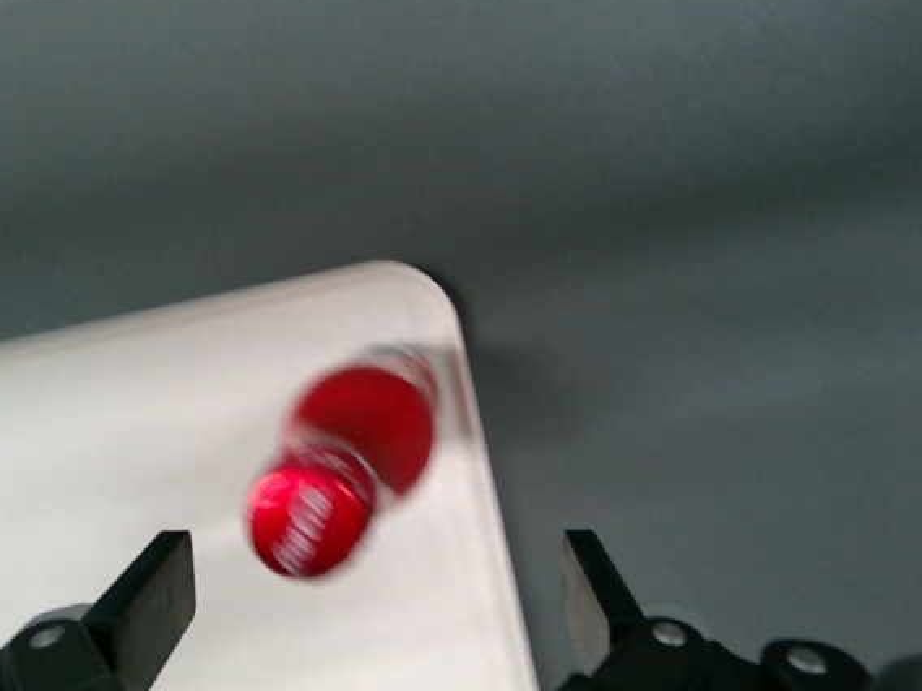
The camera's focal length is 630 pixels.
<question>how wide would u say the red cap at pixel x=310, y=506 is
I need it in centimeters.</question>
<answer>approximately 3.7 centimeters</answer>
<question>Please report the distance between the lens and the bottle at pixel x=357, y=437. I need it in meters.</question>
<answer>approximately 0.199 meters</answer>
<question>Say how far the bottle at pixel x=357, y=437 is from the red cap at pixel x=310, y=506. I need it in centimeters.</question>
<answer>approximately 3.5 centimeters</answer>
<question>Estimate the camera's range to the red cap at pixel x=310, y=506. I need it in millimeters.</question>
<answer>approximately 169 millimeters</answer>
